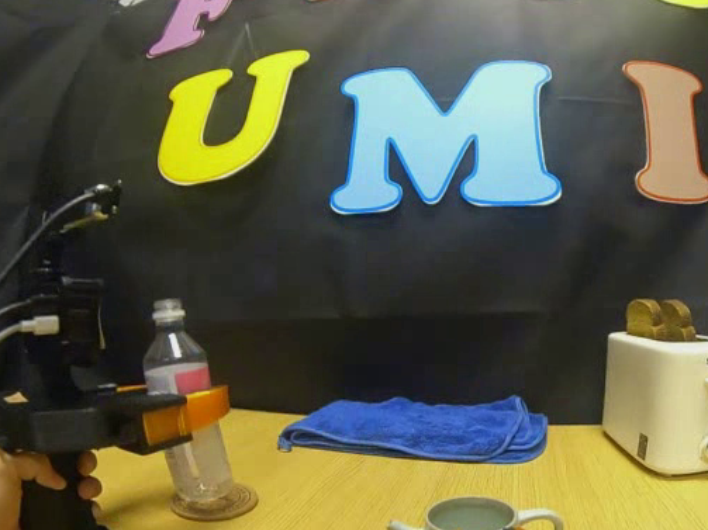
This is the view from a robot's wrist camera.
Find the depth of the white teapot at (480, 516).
The camera is 0.243 meters from the white teapot at (480, 516).

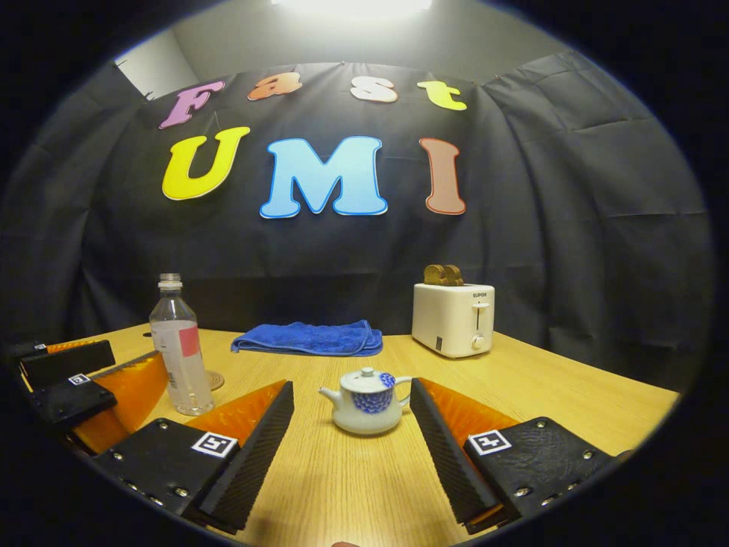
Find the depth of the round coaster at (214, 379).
The camera is 0.301 meters from the round coaster at (214, 379).

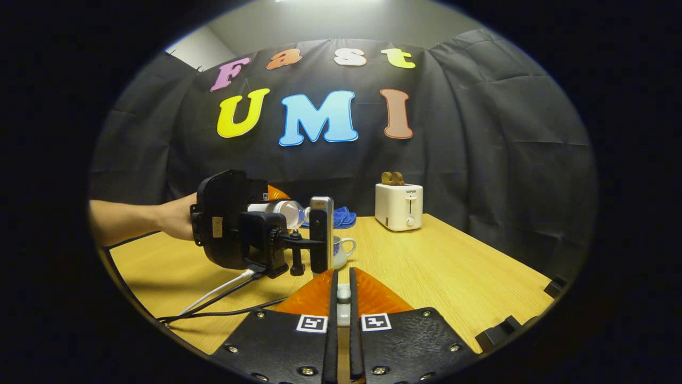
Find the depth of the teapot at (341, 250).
The camera is 0.326 meters from the teapot at (341, 250).

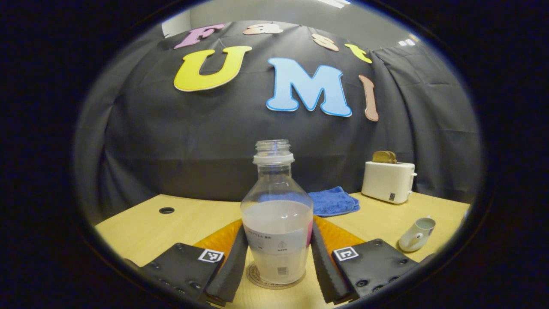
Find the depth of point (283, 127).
The camera is 0.498 meters from point (283, 127).

